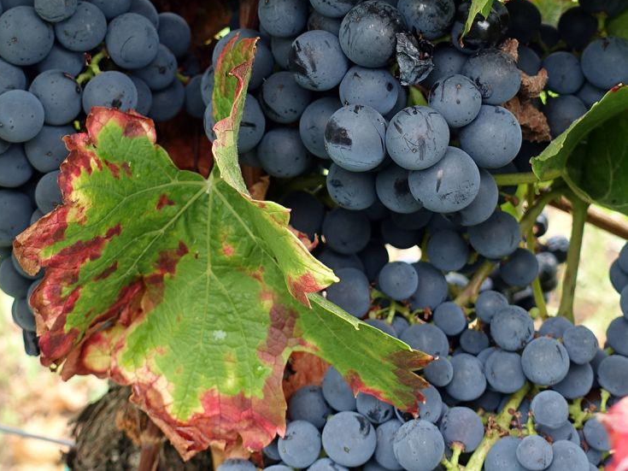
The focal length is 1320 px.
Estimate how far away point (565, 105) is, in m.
0.31
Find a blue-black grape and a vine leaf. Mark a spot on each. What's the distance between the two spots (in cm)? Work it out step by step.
Blue-black grape: pixel (447, 182), depth ≈ 27.9 cm
Vine leaf: pixel (189, 290), depth ≈ 30.4 cm
Offset in the image plane ≈ 6.2 cm
Depth offset = 30.4 − 27.9 = 2.5 cm
Distance = √(offset in the image plane² + depth offset²) = √(6.2² + 2.5²) = 6.7 cm
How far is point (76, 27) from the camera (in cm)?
31.1
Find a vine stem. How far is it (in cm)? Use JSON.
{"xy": [531, 238], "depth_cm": 34.6}
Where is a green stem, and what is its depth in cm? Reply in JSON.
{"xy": [572, 258], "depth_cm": 32.7}
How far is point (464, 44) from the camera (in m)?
0.29
